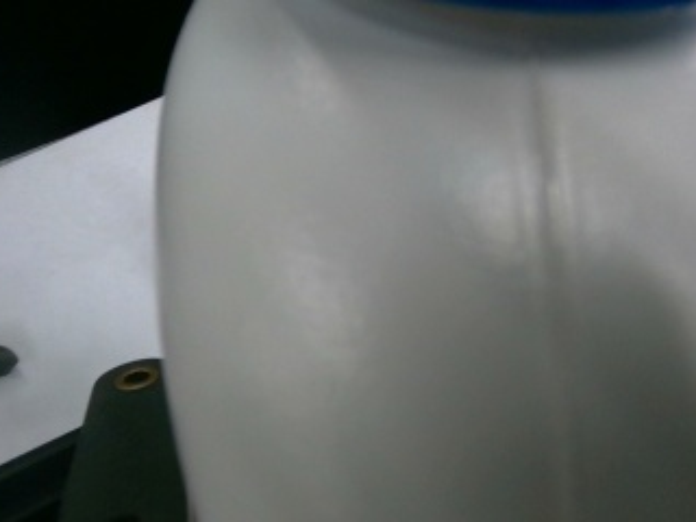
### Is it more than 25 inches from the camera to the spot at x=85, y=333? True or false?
False

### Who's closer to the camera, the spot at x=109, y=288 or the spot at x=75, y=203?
The spot at x=109, y=288

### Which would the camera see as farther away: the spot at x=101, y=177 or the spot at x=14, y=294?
The spot at x=101, y=177

